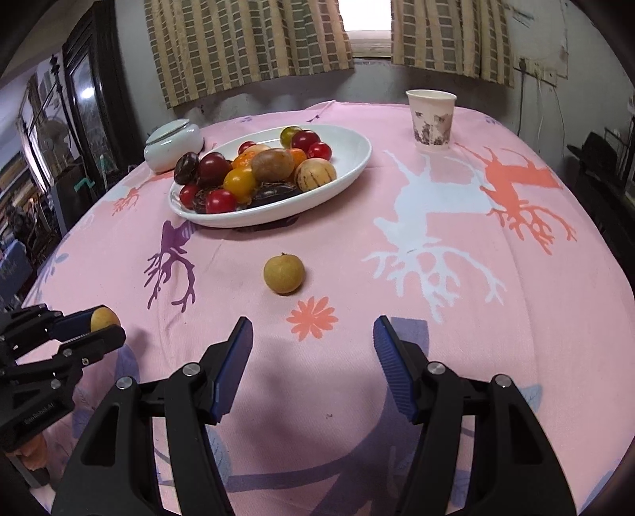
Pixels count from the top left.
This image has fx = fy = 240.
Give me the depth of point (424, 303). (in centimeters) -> ~14.4 centimeters
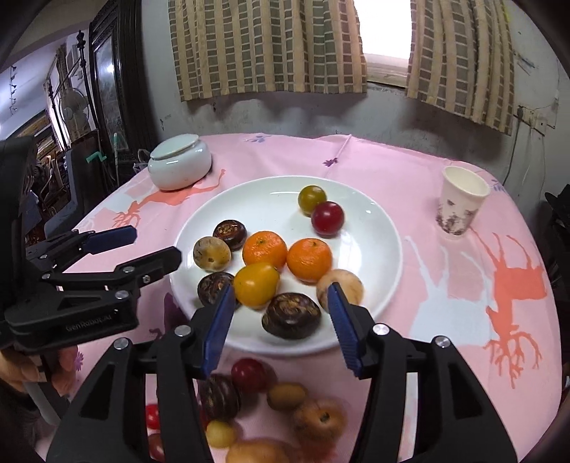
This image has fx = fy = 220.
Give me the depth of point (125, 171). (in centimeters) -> ~121.4 centimeters
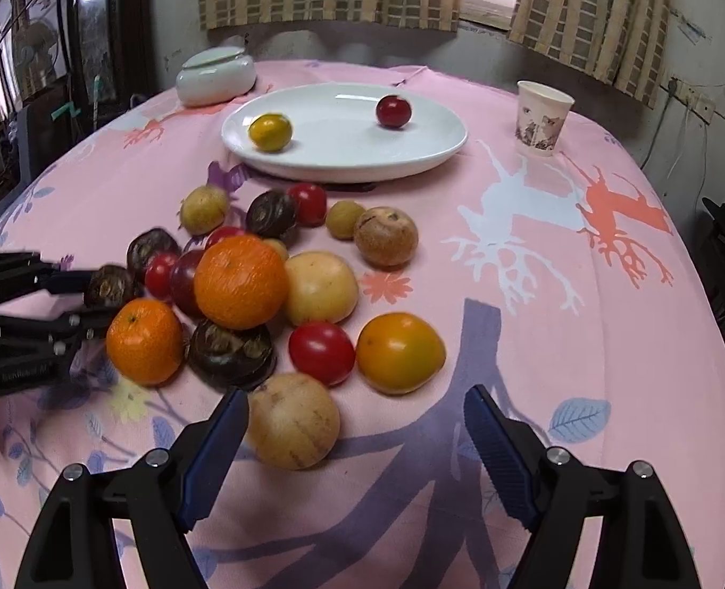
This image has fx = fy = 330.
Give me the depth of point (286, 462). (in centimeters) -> ~11.5 centimeters
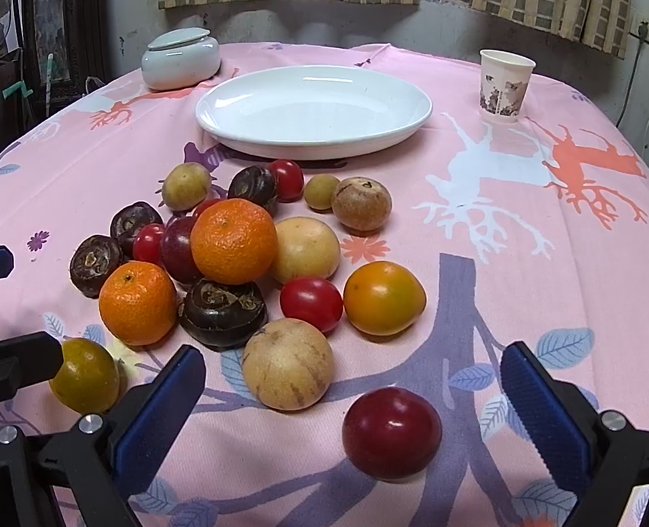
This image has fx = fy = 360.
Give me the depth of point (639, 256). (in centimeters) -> ~19.9 centimeters
